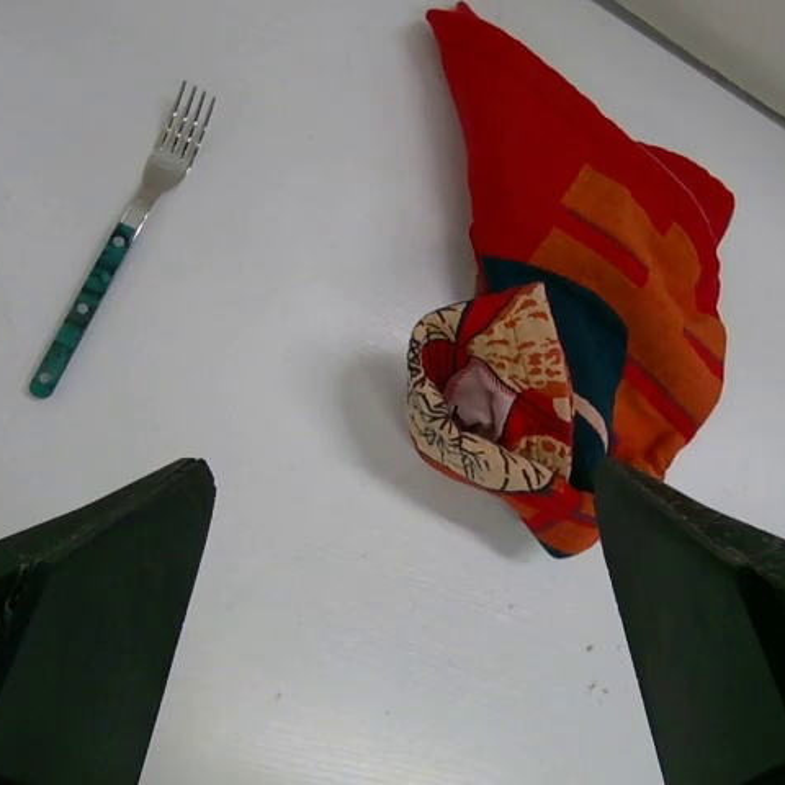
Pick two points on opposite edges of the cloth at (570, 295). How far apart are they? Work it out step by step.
Real size ≈ 30.6 cm
Edge pixels: (556, 555), (581, 96)
Size in pixels = √((581 - 556)² + (555 - 96)²) = 460 px
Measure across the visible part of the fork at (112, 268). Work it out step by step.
Real size ≈ 22.1 cm
Edge pixels: (48, 397), (203, 90)
Size in pixels = √((203 - 48)² + (397 - 90)²) = 344 px
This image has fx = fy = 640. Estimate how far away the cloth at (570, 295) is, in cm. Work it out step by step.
Depth = focal length · real size / size in pixels = 640 · 30.6 / 460 = 42.6 cm
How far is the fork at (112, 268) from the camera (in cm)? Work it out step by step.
Depth = focal length · real size / size in pixels = 640 · 22.1 / 344 = 41.1 cm
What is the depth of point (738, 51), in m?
0.55
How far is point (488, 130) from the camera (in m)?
0.43
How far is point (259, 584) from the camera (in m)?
0.40
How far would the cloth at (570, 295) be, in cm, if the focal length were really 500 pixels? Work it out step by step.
Depth = focal length · real size / size in pixels = 500 · 30.6 / 460 = 33.3 cm
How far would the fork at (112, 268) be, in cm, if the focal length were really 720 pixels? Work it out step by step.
Depth = focal length · real size / size in pixels = 720 · 22.1 / 344 = 46.3 cm
